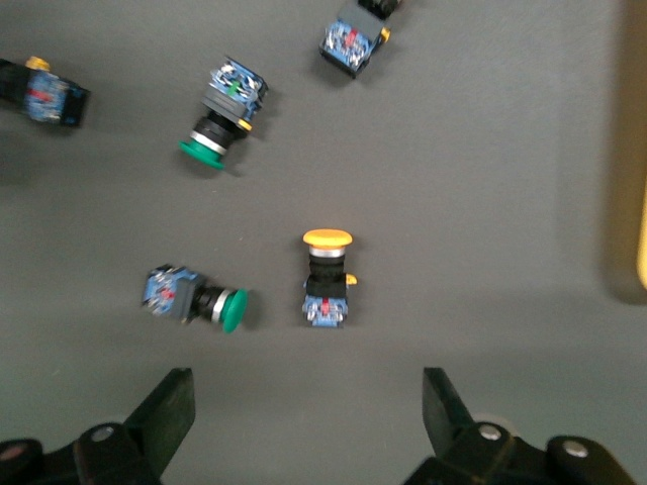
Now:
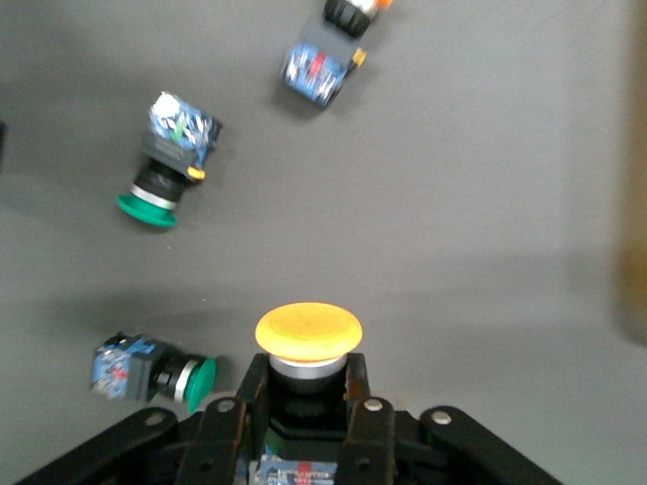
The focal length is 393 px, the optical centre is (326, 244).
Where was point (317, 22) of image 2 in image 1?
[353, 3]
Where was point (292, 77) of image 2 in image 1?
[331, 46]
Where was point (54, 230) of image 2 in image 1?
[119, 172]
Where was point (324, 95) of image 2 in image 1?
[355, 62]
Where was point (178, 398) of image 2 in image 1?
[215, 319]
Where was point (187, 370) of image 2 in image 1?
[224, 296]
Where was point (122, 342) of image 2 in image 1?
[170, 270]
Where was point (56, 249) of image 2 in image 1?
[120, 188]
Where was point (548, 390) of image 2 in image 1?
[538, 339]
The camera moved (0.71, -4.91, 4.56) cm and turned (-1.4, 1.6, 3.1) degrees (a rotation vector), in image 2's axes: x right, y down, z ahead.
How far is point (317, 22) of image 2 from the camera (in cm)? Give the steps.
Same point in image 1: (353, 3)
Lens distortion: small
With the camera's turn undone = (353, 3) rotated by (1.4, -1.6, -3.1) degrees = (329, -11)
Shift in y = -11 - 22 = -33 px
Pixels from centre = -11 - 244 = -255 px
Depth = (focal length × move down - pixels from centre × move ahead) / shift = (393 × (-4.91) - (-255) × 4.56) / (-33) = (-1929.63 - (-1162.8)) / (-33) = -766.83 / (-33) = 23.2 cm
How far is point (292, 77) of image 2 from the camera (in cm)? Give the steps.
Same point in image 1: (331, 46)
Lens distortion: small
With the camera's turn undone = (331, 46) rotated by (1.4, -1.6, -3.1) degrees = (309, 34)
Shift in y = 34 - 77 = -43 px
Pixels from centre = 34 - 244 = -210 px
Depth = (focal length × move down - pixels from centre × move ahead) / shift = (393 × (-4.91) - (-210) × 4.56) / (-43) = (-1929.63 - (-957.6)) / (-43) = -972.03 / (-43) = 22.6 cm
